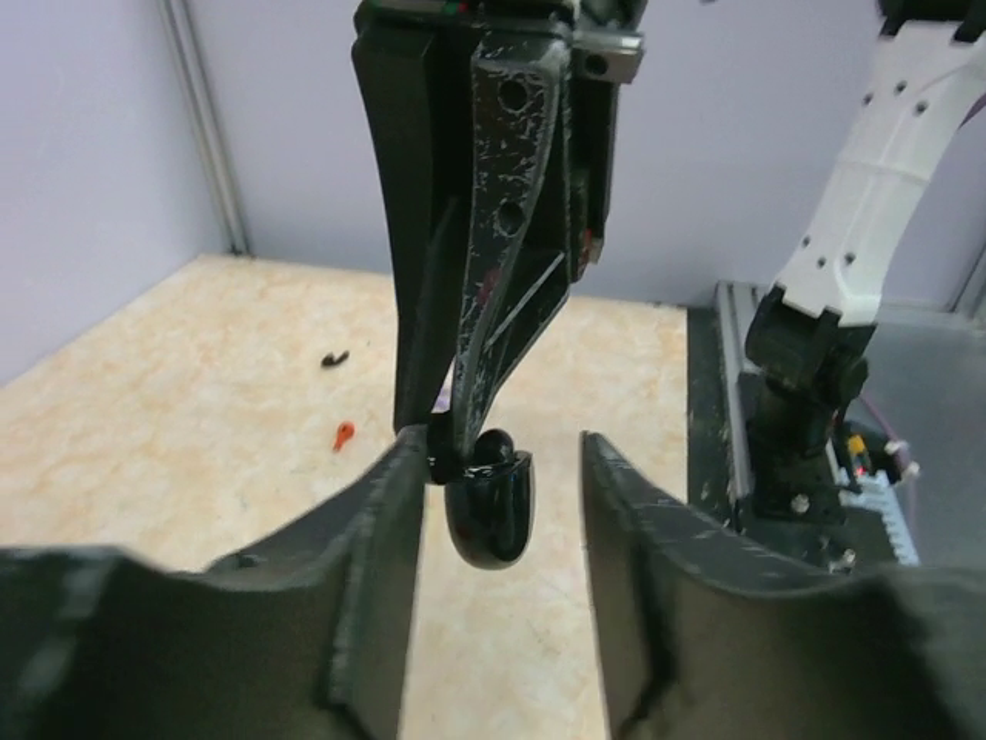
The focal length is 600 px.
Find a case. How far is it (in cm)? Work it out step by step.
Location: (493, 515)
Edges: (489, 430), (489, 569)
Span in pixels = 569 - 430 = 139 px
True span ≈ 4.4 cm
Distance from the camera = focal length · true span / span in pixels = 600 · 4.4 / 139 = 19.0 cm
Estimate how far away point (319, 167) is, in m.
0.851
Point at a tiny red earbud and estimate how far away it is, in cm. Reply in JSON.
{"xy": [344, 438], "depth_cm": 56.1}
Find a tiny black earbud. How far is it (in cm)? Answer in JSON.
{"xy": [336, 359], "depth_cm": 67.0}
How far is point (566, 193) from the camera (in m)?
0.179
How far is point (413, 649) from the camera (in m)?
0.398
